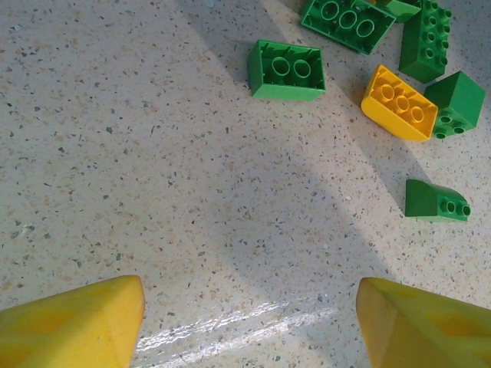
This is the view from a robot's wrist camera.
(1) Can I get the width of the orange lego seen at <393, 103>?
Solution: About 3.8 centimeters
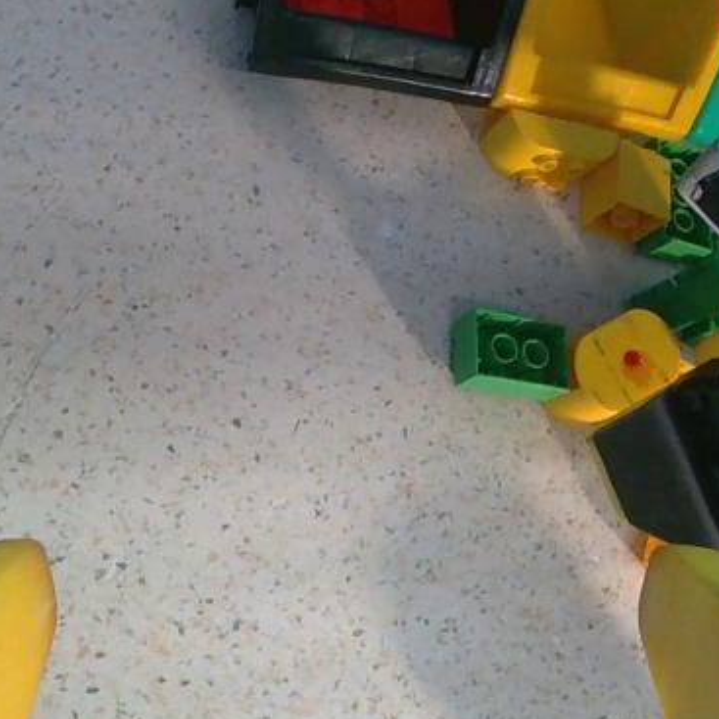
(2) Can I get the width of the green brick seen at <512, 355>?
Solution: About 3.5 centimeters
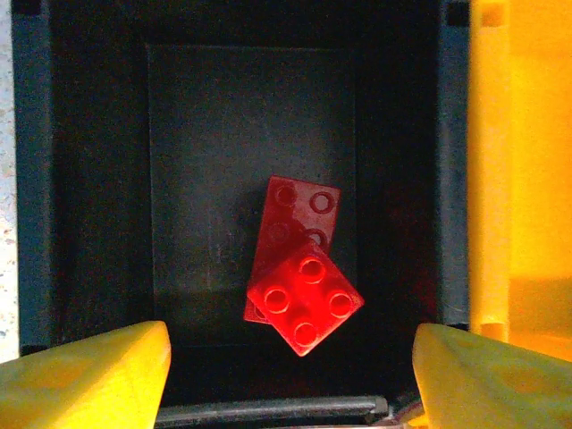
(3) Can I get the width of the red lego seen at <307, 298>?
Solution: About 3.1 centimeters
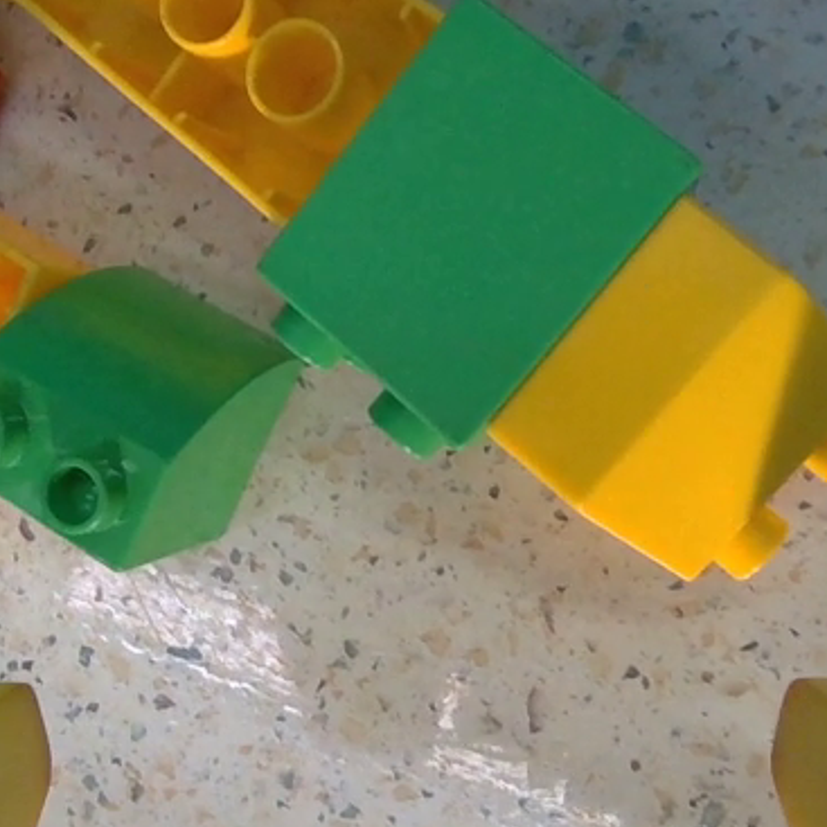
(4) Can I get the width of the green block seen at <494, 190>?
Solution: About 3.1 centimeters
